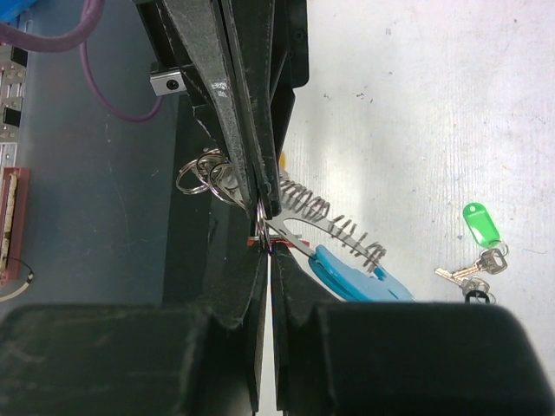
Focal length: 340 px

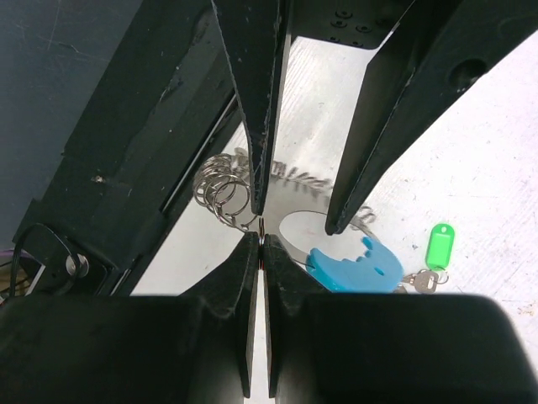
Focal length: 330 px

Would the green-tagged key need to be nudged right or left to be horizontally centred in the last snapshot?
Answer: left
